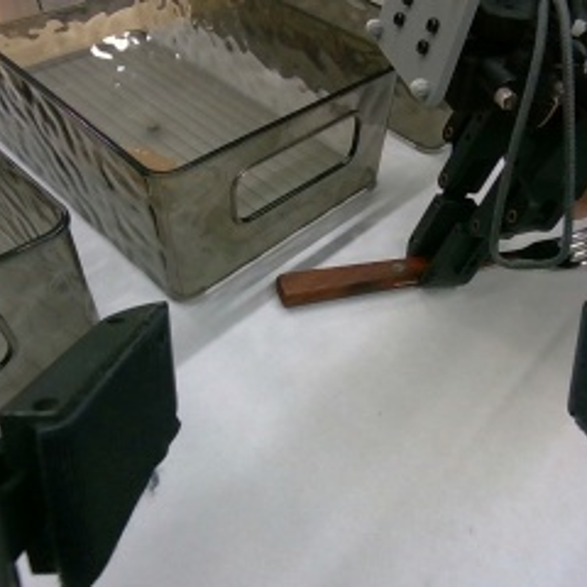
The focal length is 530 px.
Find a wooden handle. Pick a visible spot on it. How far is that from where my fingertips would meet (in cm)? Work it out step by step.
Where the fingertips would meet: pixel (377, 329), depth ≈ 11.4 cm
Wooden handle: pixel (311, 287), depth ≈ 25.7 cm
Ahead = object depth − fingertip depth = 25.7 − 11.4 = 14.3 cm
Right of the fingertips ≈ -2.0 cm
Down from the fingertips ≈ -1.1 cm
Distance = √(ahead² + right² + down²) = √(14.3² + (-2.0)² + (-1.1)²) = 14.5 cm
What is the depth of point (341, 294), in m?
0.262
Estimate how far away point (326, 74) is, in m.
0.313
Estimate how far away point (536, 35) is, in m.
0.164
